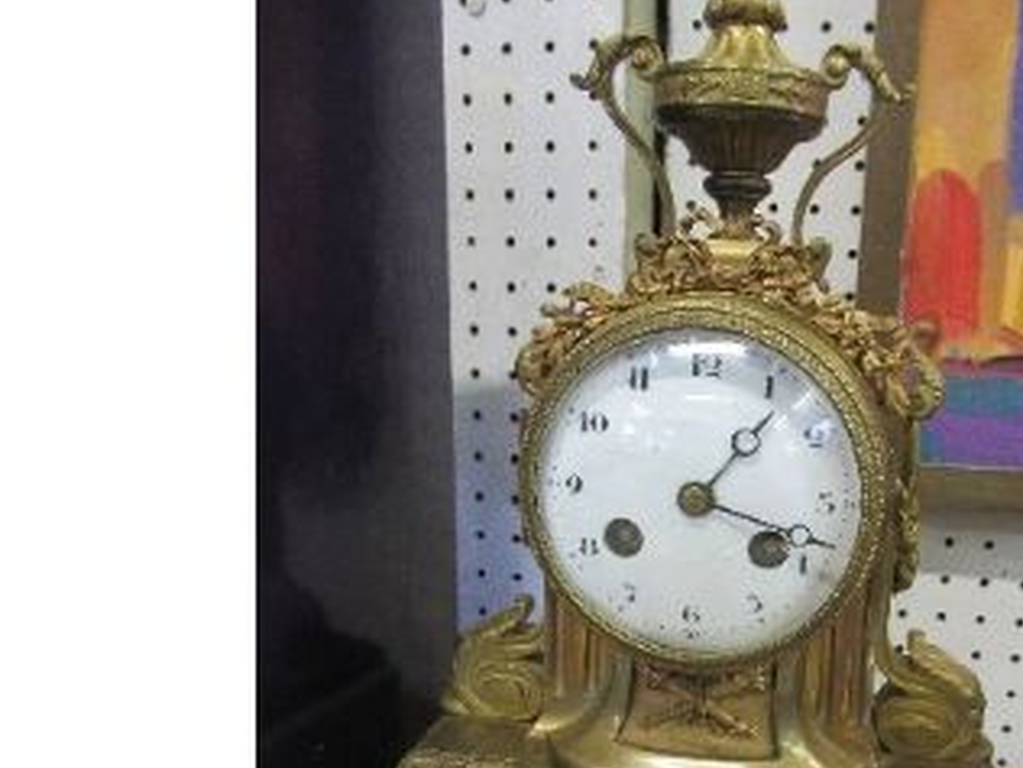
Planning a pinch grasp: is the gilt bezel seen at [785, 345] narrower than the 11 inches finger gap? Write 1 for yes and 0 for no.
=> 1
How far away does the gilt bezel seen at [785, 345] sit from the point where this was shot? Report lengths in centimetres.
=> 43.2 centimetres or so.
